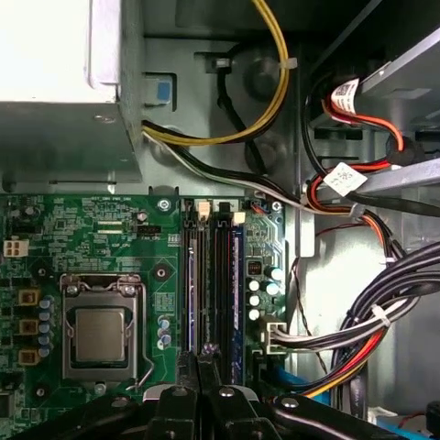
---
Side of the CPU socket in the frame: left.
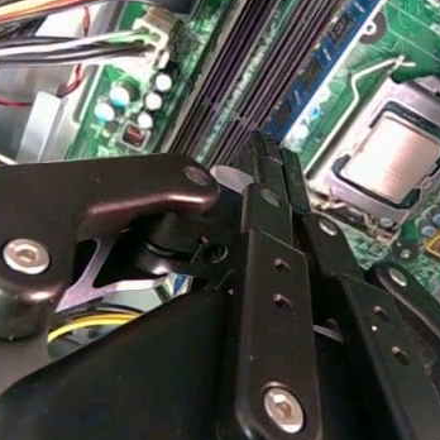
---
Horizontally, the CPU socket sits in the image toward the right.
